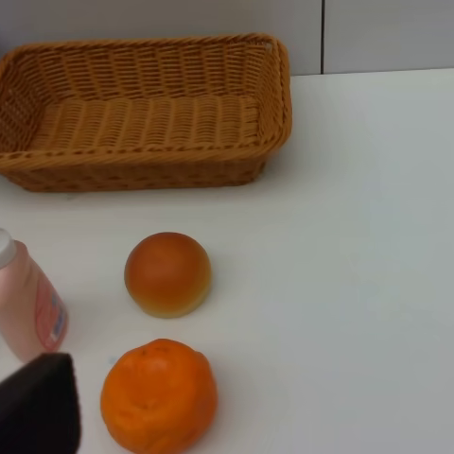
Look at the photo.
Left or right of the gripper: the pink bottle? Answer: Left.
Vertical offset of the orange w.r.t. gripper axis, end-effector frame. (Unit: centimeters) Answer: 14.9 cm down.
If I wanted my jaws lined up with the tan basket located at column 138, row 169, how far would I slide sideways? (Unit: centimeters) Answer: 12.7 cm to the left.
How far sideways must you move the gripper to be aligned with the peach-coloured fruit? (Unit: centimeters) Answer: 8.5 cm to the left.
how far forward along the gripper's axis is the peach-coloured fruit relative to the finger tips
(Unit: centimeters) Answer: 27.7 cm.
